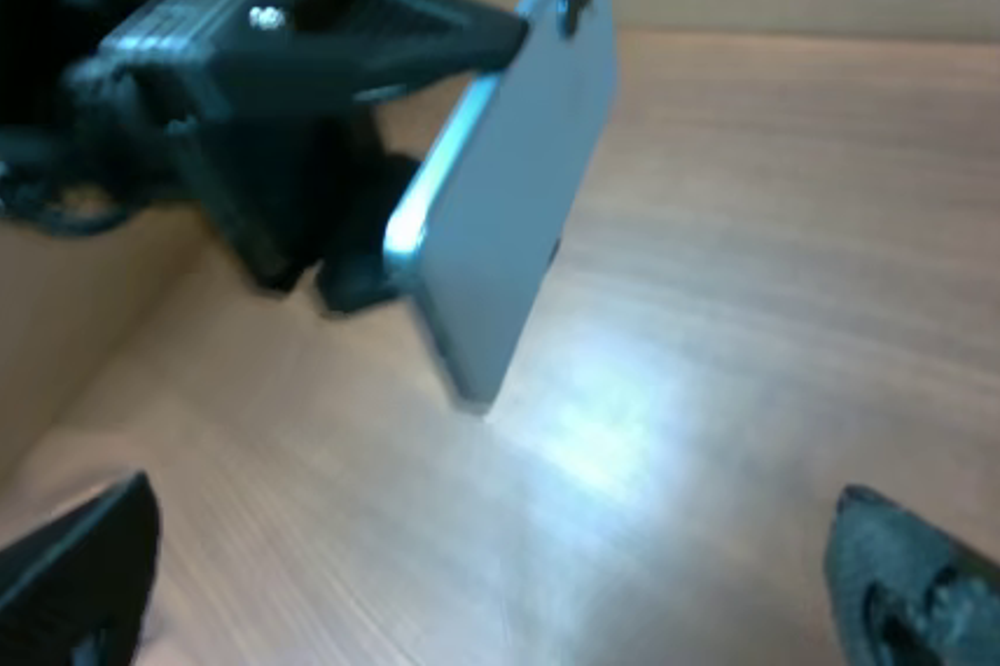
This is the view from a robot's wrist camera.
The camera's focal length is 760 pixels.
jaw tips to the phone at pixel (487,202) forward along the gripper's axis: 10.4 centimetres
